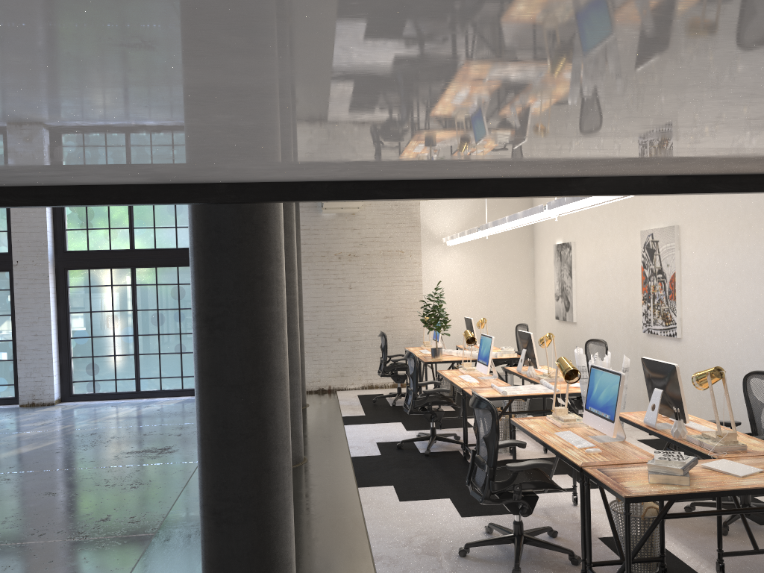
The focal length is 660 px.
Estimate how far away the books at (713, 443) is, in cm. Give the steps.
Edges: (686, 437), (747, 446)
Physical size ≈ 39.3 cm
Size in pixels = √((747 - 686)² + (446 - 437)²) = 62 px
Depth = focal length · physical size / size in pixels = 660 · 39.3 / 62 = 418.4 cm
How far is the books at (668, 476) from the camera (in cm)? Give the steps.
Edges: (648, 472), (689, 475)
Physical size ≈ 22.4 cm
Size in pixels = √((689 - 648)² + (475 - 472)²) = 41 px
Depth = focal length · physical size / size in pixels = 660 · 22.4 / 41 = 360.6 cm
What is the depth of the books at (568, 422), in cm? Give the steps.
Edges: (547, 420), (581, 417)
Physical size ≈ 26.0 cm
Size in pixels = √((581 - 547)² + (420 - 417)²) = 34 px
Depth = focal length · physical size / size in pixels = 660 · 26.0 / 34 = 504.7 cm
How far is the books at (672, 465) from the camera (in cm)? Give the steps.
Edges: (646, 464), (697, 464)
Physical size ≈ 27.5 cm
Size in pixels = 697 - 646 = 51 px
Depth = focal length · physical size / size in pixels = 660 · 27.5 / 51 = 355.9 cm
